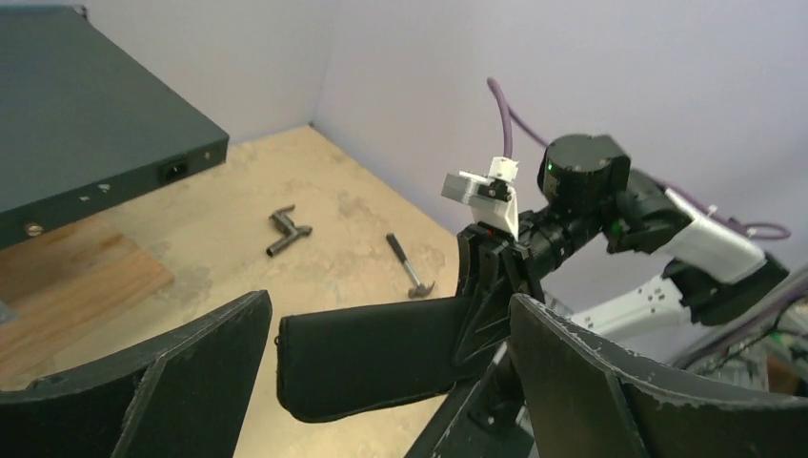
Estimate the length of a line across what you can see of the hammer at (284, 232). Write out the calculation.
Actual size ≈ 7.5 cm
Edges: (272, 212), (291, 244)
Size in pixels = √((291 − 272)² + (244 − 212)²) = 37 px
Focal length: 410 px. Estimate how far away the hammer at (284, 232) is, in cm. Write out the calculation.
Depth = focal length × actual size / size in pixels = 410 × 7.5 / 37 = 83.1 cm
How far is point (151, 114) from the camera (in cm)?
43.7
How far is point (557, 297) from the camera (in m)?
0.938
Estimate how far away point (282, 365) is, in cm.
30.5
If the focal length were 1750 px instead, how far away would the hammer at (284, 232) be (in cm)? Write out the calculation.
Depth = focal length × actual size / size in pixels = 1750 × 7.5 / 37 = 354.7 cm
